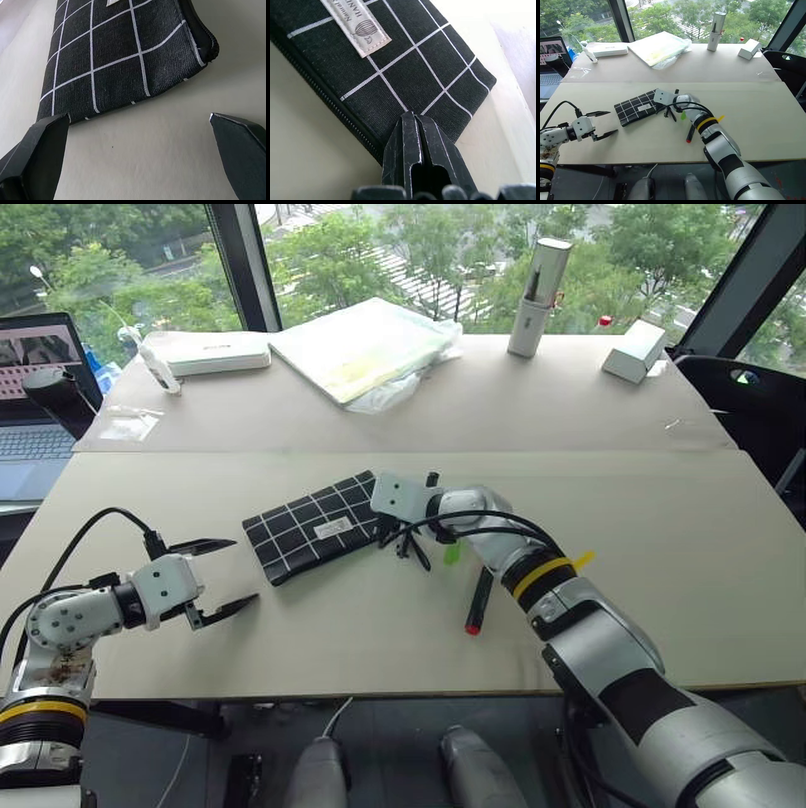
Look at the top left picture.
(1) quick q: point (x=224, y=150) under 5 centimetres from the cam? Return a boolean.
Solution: False
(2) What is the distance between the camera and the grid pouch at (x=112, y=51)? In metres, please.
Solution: 0.152 metres.
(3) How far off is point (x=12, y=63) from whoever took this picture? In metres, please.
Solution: 0.260 metres.
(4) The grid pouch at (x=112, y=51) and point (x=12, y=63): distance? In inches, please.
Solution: 6.9 inches.
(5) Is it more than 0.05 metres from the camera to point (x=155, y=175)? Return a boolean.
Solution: True
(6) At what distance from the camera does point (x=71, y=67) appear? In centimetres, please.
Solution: 16.7 centimetres.
